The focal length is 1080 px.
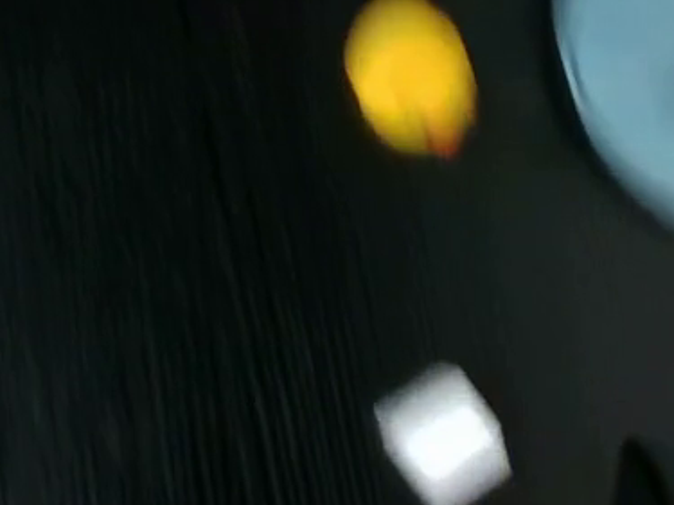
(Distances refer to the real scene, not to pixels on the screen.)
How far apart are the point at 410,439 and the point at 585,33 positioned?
0.633ft

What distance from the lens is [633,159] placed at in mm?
485

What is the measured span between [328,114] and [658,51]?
0.151 metres

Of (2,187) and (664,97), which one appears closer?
(2,187)

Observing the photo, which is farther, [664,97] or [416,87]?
[664,97]

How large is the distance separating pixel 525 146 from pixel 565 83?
34mm

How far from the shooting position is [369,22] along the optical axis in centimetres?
46.8

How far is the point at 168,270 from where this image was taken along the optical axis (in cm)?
44.7

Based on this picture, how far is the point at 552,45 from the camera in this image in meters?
0.485

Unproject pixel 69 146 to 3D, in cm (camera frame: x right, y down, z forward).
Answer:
(-11.0, -4.4, 44.0)

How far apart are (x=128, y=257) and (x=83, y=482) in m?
0.092

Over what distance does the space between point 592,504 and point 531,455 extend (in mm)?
34

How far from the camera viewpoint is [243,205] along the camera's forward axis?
0.454m

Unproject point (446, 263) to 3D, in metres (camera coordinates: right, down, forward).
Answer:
(0.047, 0.005, 0.471)

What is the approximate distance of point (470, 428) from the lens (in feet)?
1.547

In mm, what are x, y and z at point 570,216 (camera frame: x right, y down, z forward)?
(102, -16, 484)

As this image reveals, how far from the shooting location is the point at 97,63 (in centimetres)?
44.4

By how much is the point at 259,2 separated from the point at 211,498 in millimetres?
209

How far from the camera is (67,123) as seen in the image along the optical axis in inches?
17.34

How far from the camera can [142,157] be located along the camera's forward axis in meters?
0.446
